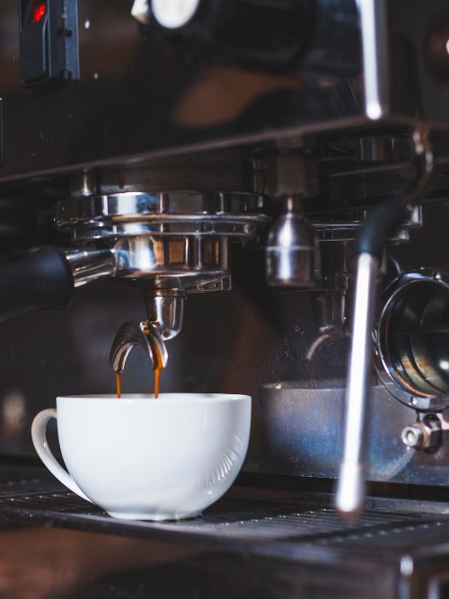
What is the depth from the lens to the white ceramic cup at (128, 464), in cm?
90.5
